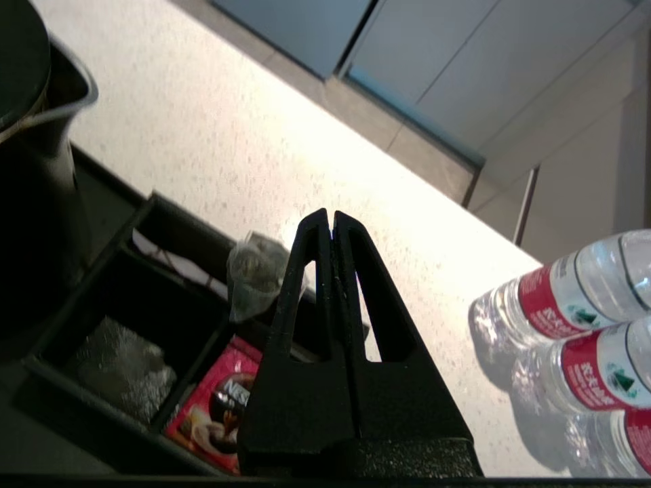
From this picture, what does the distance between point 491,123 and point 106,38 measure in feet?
5.102

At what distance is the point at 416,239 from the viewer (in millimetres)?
446

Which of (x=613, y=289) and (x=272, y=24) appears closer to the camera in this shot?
(x=613, y=289)

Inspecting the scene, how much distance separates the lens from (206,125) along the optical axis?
0.428 meters

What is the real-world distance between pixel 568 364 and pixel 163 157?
1.296ft

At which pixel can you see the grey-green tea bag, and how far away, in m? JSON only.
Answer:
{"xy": [255, 271], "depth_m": 0.245}

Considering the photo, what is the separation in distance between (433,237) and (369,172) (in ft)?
0.311

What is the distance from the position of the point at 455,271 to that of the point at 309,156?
186mm

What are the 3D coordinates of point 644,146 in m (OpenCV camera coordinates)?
(0.618, -0.191, 0.896)

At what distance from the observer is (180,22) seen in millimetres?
492

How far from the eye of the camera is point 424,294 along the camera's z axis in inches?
16.47

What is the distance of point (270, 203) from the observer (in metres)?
0.408

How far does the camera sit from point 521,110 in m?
1.633

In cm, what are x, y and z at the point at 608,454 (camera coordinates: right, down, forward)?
(24.0, 18.0, 38.6)

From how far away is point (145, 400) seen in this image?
0.280 meters

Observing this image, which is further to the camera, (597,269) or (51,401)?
(597,269)

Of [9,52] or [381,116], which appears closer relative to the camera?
[9,52]

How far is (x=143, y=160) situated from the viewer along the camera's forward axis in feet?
1.257
